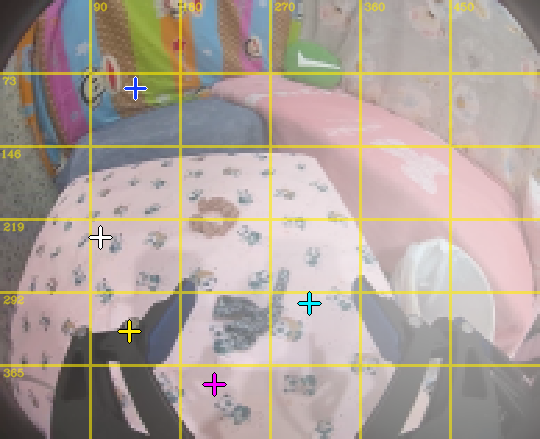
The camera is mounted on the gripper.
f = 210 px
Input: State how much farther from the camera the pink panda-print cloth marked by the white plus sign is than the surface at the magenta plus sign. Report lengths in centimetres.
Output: 10.5
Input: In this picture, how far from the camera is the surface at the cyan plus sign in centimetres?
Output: 22.8
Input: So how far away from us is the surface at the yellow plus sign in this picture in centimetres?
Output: 6.1
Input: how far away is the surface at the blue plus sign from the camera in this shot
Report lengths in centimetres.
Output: 59.5
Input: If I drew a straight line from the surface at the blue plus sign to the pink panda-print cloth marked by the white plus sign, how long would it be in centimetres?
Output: 70.5
